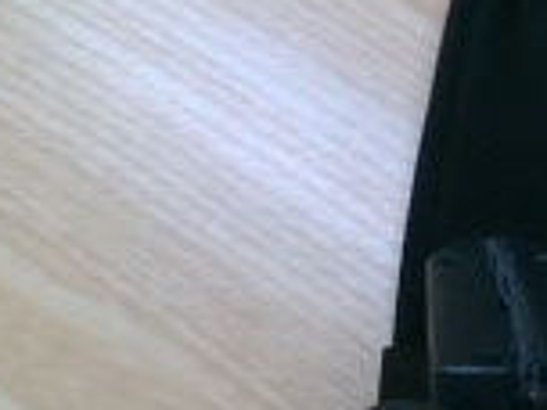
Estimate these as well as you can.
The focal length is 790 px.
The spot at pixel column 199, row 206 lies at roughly 12.9 cm from the camera.
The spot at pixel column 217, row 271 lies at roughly 12.4 cm from the camera.
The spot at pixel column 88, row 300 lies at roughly 12.4 cm from the camera.
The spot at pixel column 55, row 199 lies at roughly 13.3 cm from the camera.
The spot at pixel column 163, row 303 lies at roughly 12.3 cm from the camera.
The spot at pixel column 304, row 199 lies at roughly 12.7 cm from the camera.
